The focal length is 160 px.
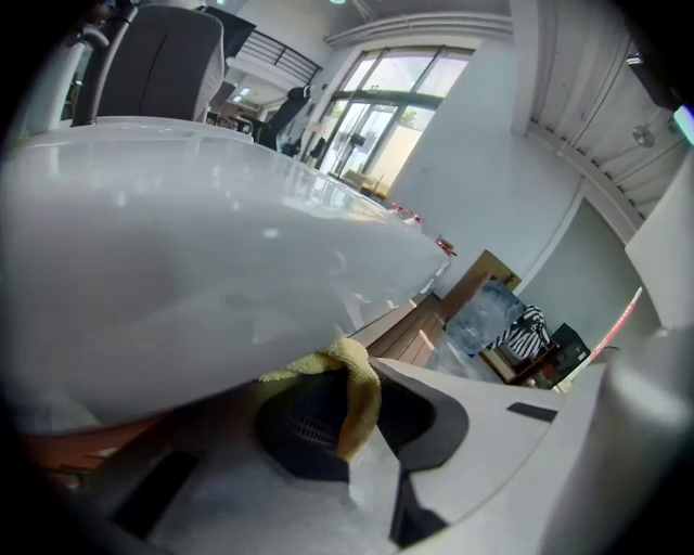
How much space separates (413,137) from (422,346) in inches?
126.61

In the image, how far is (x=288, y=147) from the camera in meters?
3.817

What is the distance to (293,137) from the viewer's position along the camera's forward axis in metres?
3.712

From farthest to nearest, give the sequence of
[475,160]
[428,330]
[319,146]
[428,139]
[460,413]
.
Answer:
1. [319,146]
2. [428,139]
3. [475,160]
4. [428,330]
5. [460,413]

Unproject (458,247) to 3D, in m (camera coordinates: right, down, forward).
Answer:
(1.426, -0.404, 1.954)

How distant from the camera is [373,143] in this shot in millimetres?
2724

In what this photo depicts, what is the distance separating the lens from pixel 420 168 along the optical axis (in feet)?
6.894

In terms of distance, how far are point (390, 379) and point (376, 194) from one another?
2.643m

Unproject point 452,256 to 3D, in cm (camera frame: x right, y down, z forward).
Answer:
(112.5, -23.9, 165.1)

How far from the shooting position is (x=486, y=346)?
1415mm

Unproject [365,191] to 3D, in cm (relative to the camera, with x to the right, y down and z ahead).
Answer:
(22.6, -135.7, 238.7)

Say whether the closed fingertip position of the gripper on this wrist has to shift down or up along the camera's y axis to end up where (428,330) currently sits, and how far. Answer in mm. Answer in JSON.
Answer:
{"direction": "down", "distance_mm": 420}

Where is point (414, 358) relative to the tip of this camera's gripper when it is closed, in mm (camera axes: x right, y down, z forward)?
(413, 484, 880)

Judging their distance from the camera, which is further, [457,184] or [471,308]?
[457,184]

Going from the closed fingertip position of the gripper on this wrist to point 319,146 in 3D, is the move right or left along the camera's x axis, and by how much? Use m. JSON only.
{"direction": "left", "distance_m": 0.810}

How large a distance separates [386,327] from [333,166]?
3807 millimetres

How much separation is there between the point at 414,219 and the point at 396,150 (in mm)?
1913

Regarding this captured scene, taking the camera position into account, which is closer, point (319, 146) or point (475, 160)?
point (475, 160)

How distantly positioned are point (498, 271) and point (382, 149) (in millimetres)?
2853

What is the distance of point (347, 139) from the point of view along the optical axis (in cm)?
306.2

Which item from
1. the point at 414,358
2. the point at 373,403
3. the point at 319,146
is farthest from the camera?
the point at 319,146

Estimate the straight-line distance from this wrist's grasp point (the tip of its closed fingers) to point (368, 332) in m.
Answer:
0.771

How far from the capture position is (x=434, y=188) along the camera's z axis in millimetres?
2029

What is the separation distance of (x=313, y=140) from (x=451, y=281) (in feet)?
15.688

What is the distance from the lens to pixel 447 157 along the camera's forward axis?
1.833 m

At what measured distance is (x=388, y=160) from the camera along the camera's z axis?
2.576 metres

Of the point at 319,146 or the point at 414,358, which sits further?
the point at 319,146
